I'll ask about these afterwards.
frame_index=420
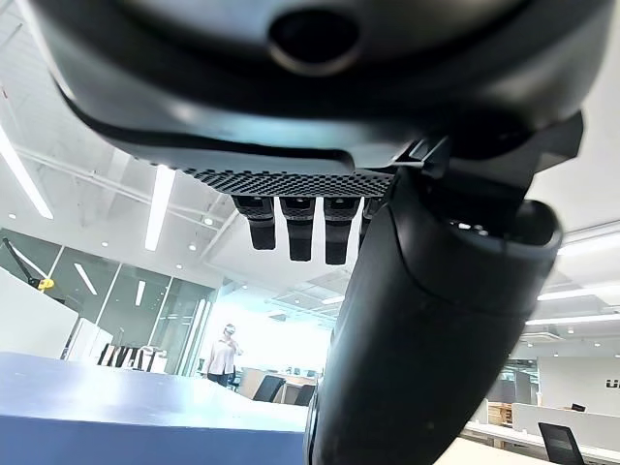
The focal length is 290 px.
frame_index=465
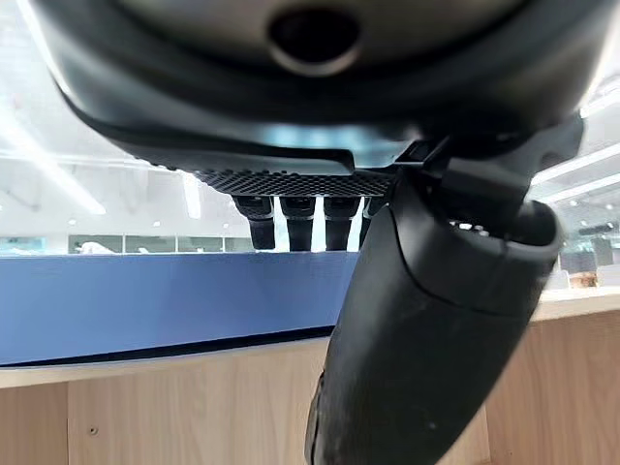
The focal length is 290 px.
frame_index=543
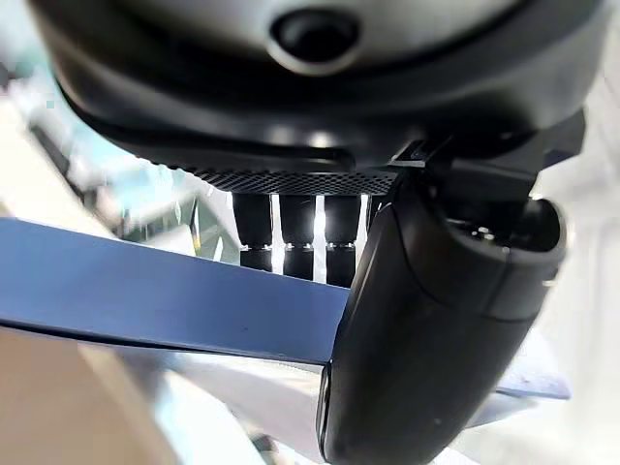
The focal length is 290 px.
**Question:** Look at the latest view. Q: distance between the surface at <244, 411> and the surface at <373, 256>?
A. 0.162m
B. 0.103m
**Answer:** B

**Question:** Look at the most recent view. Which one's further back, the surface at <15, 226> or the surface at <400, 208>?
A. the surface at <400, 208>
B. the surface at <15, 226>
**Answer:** B

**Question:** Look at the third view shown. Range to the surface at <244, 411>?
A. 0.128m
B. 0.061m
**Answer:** A

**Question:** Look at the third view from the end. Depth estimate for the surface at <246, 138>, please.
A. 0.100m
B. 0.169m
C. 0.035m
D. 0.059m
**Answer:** D

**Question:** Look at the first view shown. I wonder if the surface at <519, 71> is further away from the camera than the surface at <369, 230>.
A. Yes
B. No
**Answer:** B

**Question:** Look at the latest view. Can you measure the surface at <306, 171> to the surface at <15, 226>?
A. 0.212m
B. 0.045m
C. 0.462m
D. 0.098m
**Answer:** D

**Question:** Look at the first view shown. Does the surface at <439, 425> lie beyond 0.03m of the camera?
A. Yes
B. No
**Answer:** A

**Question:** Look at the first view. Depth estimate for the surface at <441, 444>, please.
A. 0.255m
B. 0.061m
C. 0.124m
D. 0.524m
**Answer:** B

